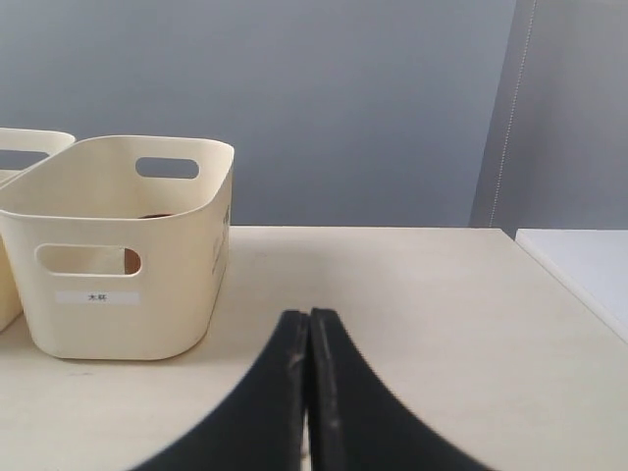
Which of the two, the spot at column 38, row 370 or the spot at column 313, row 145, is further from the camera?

The spot at column 313, row 145.

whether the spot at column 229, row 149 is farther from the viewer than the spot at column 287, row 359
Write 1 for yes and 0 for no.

1

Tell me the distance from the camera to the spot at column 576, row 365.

About 45.4cm.

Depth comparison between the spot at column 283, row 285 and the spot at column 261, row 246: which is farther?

The spot at column 261, row 246.

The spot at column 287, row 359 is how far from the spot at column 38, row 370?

About 40.6cm.

